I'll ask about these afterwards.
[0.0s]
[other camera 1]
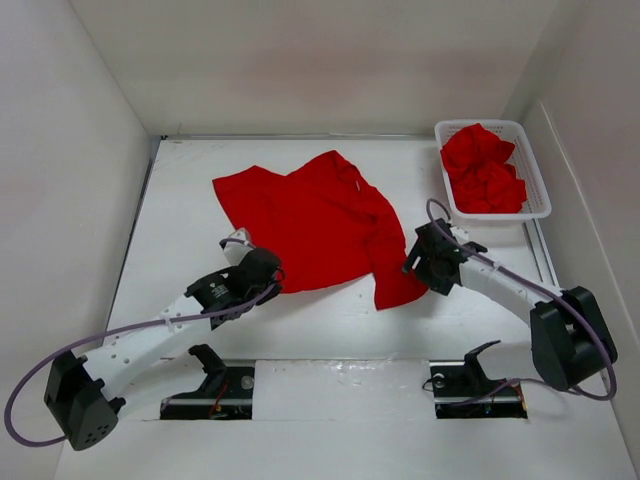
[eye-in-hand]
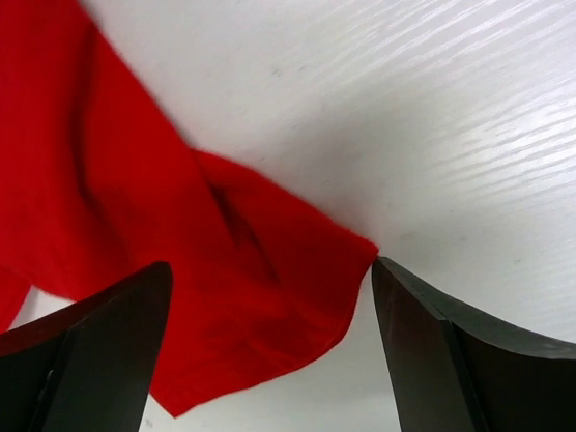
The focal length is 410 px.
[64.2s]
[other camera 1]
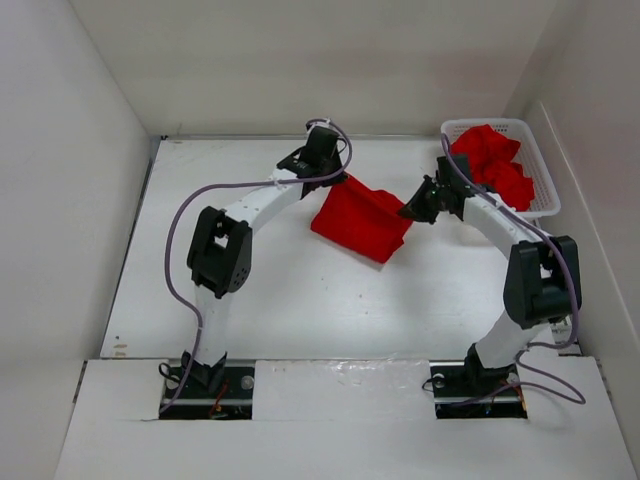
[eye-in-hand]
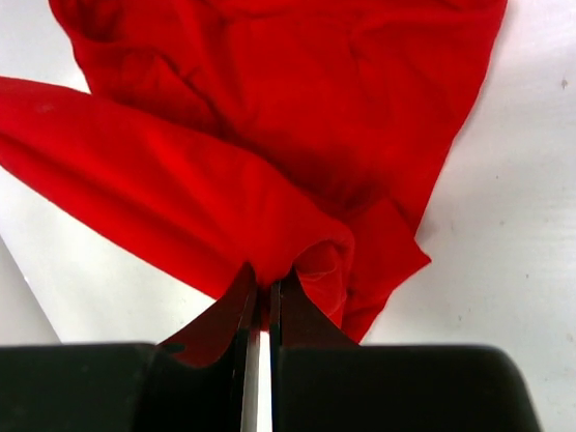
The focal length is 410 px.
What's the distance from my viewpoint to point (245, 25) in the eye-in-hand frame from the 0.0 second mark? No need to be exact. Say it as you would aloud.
thirteen centimetres
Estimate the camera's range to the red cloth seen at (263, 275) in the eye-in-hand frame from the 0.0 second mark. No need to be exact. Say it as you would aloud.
seventeen centimetres
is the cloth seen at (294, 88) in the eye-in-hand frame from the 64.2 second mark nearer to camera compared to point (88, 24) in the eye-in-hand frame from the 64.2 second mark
yes
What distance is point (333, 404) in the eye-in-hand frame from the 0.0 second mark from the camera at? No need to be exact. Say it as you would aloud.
twenty centimetres
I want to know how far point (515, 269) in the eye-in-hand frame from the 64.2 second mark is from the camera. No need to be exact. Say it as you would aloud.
twenty centimetres
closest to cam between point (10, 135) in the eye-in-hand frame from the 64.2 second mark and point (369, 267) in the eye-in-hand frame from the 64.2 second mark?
point (10, 135) in the eye-in-hand frame from the 64.2 second mark
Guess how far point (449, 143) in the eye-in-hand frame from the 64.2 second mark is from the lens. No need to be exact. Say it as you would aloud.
nineteen centimetres
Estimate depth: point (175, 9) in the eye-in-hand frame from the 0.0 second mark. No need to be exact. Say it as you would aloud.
thirteen centimetres
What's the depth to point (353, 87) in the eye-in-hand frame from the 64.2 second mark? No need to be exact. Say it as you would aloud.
twenty centimetres
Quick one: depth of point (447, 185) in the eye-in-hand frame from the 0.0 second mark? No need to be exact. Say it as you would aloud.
fourteen centimetres
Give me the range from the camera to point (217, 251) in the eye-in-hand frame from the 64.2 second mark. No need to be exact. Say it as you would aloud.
fifteen centimetres
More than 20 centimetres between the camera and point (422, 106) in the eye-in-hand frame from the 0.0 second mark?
no
